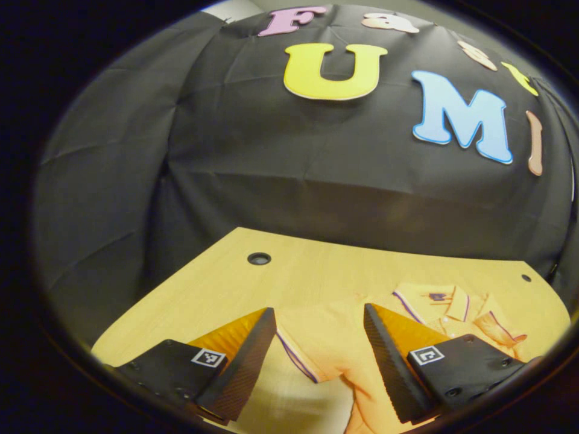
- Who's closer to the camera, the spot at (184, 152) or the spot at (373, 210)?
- The spot at (373, 210).
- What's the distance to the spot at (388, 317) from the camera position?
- 10.2 cm.
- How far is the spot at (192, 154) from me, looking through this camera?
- 64.7 cm.
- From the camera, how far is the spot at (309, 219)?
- 57.0 cm.
